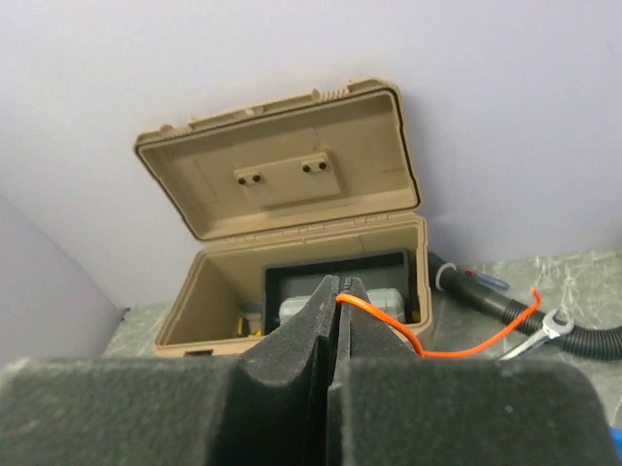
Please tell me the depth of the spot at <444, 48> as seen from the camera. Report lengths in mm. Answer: 549
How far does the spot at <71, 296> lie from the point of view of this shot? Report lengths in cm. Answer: 100.0
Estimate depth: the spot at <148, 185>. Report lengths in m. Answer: 0.819
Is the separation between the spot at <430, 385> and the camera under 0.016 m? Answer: No
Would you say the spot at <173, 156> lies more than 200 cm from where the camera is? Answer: No
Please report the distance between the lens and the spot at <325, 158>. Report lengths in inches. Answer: 27.2
